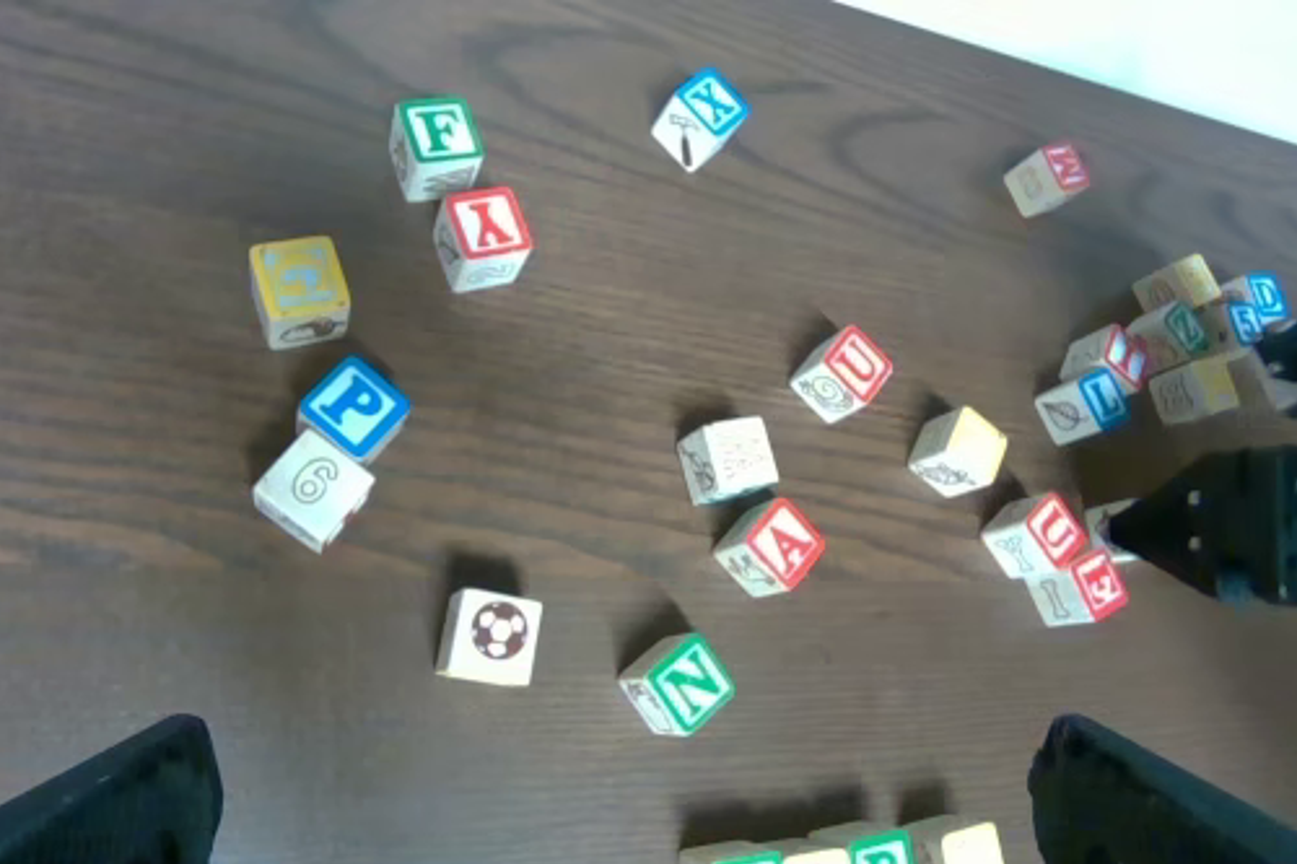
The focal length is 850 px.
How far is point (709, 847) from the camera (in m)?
0.336
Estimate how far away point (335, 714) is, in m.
0.306
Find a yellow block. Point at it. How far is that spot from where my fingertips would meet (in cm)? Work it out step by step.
Where the fingertips would meet: at (610, 766), depth: about 9.5 cm
Yellow block: at (297, 276), depth: about 31.1 cm
Ahead = object depth - fingertip depth = 31.1 - 9.5 = 21.6 cm
Right of the fingertips: about -11.8 cm
Down from the fingertips: about -10.5 cm
Straight-line distance = sqrt(ahead^2 + right^2 + down^2) = sqrt(21.6^2 + (-11.8)^2 + (-10.5)^2) = 26.8 cm
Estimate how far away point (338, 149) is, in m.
0.365
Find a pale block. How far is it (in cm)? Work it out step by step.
Position in the image: (494, 621)
Edges: (445, 630), (534, 645)
Span in the image = sqrt((534 - 445)^2 + (645 - 630)^2) = 90 px
Actual span: about 3.3 cm
Depth = focal length * actual span / span in the image = 850 * 3.3 / 90 = 31.2 cm
